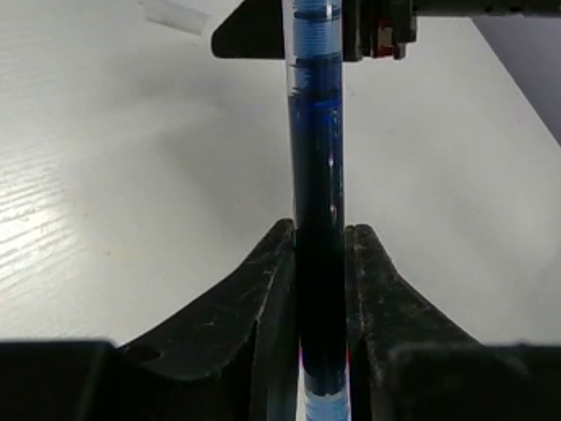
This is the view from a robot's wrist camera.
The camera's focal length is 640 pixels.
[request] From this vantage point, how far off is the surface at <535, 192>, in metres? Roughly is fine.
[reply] Maybe 0.61 m.
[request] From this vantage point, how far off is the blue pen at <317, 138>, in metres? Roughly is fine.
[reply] Maybe 0.11 m.
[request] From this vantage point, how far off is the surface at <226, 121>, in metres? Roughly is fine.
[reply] Maybe 0.40 m.
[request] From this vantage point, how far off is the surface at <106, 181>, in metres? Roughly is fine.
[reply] Maybe 0.33 m.
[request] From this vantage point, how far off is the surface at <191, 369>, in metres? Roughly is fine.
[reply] Maybe 0.07 m.
